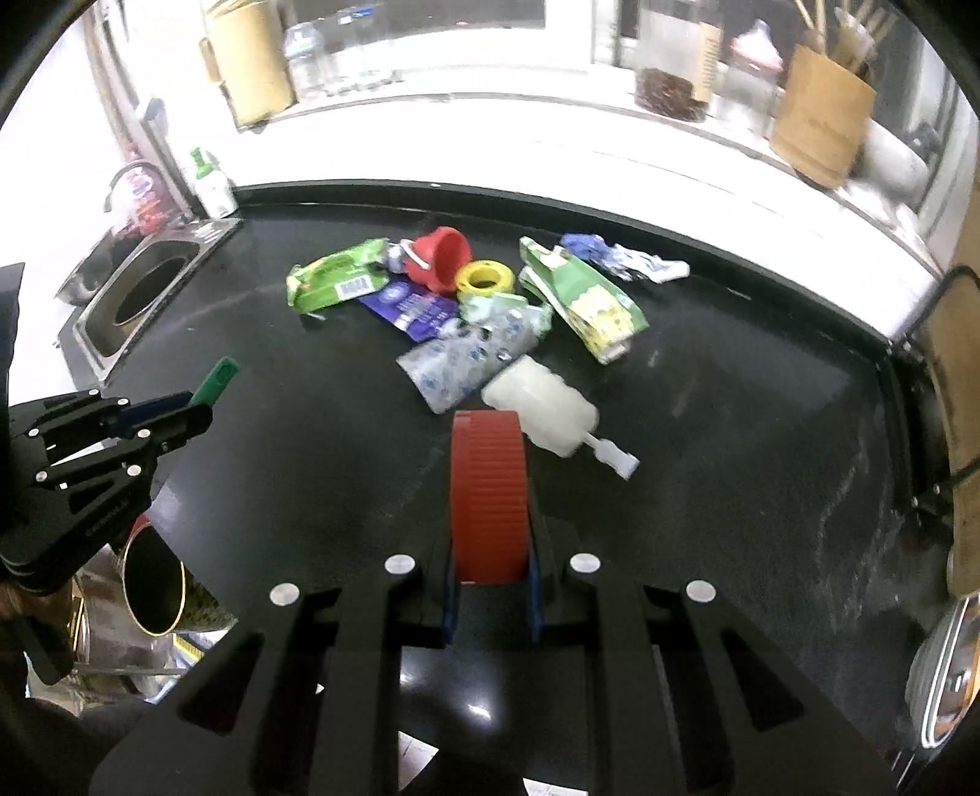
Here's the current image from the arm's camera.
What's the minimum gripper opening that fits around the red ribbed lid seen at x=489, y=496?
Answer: Just about 0.8 in.
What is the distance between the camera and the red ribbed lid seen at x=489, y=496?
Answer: 3.7 in or so.
